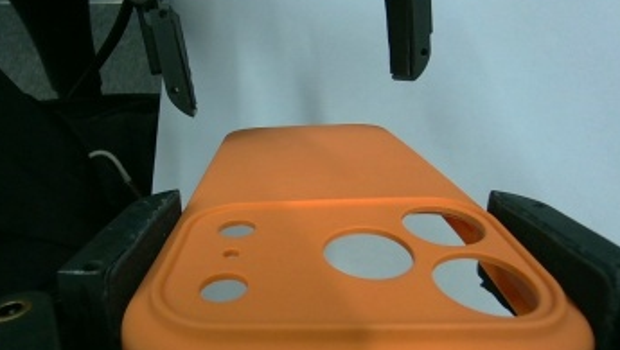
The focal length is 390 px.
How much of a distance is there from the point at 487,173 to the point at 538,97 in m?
0.092

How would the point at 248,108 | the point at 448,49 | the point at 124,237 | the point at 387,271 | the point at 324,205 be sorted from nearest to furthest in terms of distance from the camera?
the point at 124,237 < the point at 324,205 < the point at 387,271 < the point at 248,108 < the point at 448,49

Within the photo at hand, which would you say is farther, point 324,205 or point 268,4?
point 268,4

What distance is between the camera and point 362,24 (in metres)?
0.335

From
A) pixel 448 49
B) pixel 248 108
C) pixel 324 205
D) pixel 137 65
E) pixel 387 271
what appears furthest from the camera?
pixel 137 65

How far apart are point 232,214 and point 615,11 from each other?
0.452 m

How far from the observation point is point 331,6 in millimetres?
342

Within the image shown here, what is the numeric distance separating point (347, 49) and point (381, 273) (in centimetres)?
18.3

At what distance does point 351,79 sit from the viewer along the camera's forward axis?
0.301 m

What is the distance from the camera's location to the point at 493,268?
0.240ft

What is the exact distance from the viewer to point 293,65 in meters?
0.303

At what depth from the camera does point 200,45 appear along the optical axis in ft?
0.996

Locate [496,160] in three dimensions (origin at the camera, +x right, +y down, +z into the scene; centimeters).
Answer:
(13.0, -1.0, 27.6)

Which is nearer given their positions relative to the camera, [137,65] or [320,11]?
[320,11]

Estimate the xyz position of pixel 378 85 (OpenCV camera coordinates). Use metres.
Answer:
(0.052, -0.068, 0.301)

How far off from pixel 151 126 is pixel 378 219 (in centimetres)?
36.0

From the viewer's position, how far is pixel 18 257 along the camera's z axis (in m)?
0.228

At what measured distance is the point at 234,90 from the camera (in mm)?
284

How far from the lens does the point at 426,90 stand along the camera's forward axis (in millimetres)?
303

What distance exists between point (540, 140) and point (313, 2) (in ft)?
0.699

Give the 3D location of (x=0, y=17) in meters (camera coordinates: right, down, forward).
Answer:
(-0.885, -0.453, 1.097)

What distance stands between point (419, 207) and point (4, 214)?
255 mm
